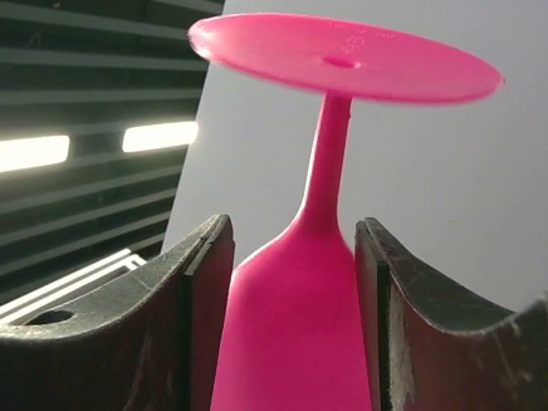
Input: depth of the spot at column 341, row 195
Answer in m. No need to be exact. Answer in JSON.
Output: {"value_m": 0.60}
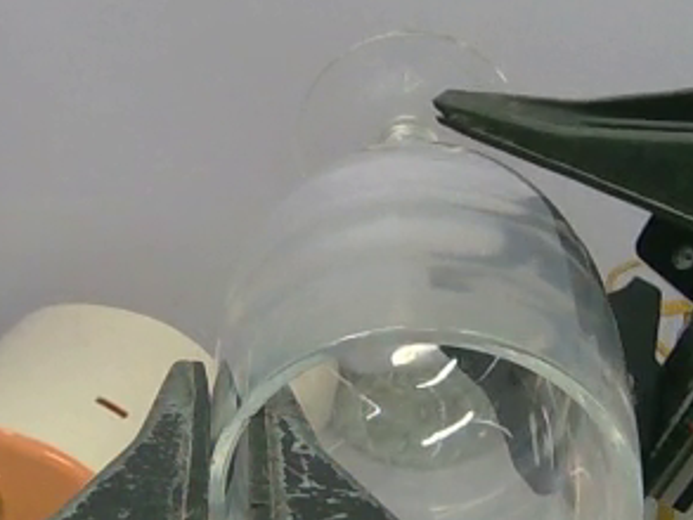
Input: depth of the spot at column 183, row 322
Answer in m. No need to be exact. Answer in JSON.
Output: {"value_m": 0.77}
